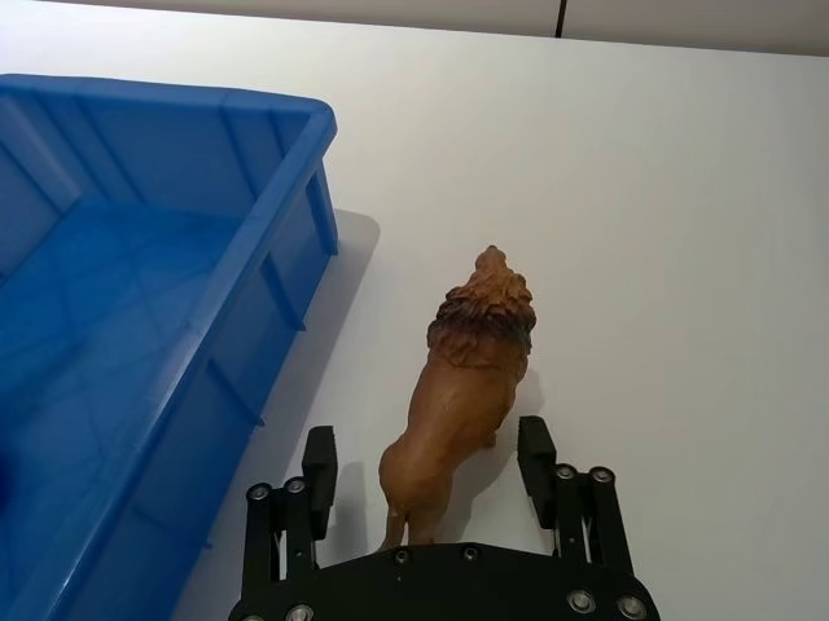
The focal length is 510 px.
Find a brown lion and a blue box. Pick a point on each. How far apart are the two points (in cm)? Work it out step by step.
Brown lion: at (479, 343), depth ≈ 16.3 cm
Blue box: at (169, 229), depth ≈ 27.7 cm
Difference across the image ≈ 16.3 cm
Depth difference = 27.7 - 16.3 = 11.4 cm
Distance = sqrt(difference across the image^2 + depth difference^2) = sqrt(16.3^2 + 11.4^2) = 19.9 cm
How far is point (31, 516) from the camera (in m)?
0.192
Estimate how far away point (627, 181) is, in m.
0.290
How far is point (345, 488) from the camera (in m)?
0.197
